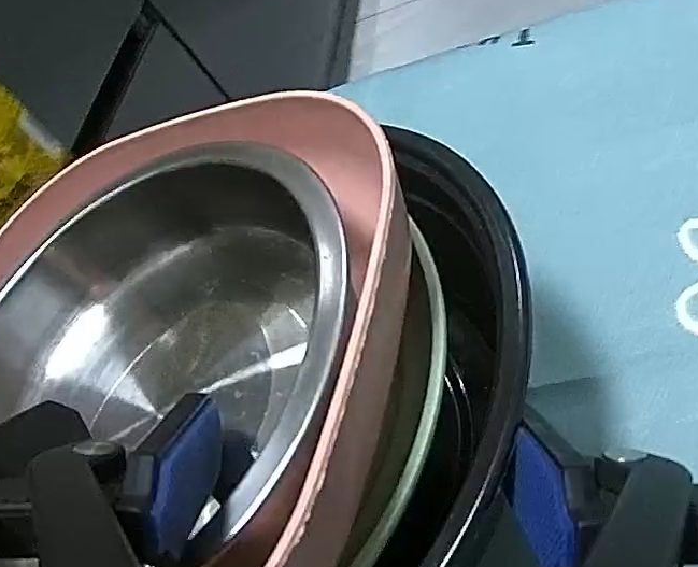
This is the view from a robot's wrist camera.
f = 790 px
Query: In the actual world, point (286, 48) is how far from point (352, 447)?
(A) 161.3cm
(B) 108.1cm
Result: B
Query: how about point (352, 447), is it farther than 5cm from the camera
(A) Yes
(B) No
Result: A
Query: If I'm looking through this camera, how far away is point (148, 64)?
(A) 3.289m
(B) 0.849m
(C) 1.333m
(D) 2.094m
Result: B
